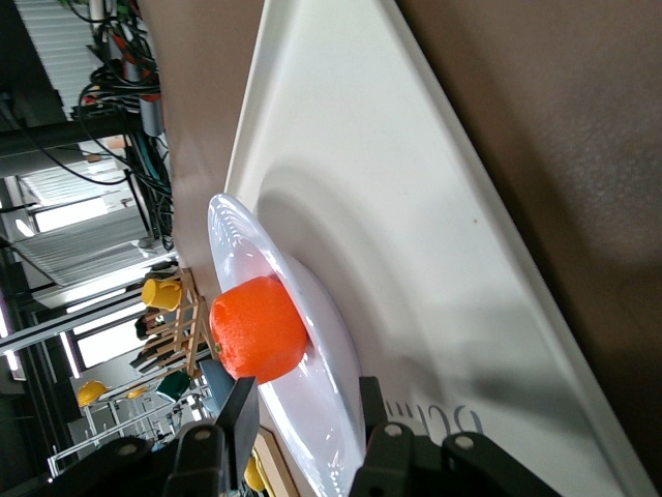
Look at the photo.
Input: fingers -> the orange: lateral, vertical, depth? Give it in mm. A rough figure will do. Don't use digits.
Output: left thirty-two millimetres; up six millimetres; forward sixty-eight millimetres
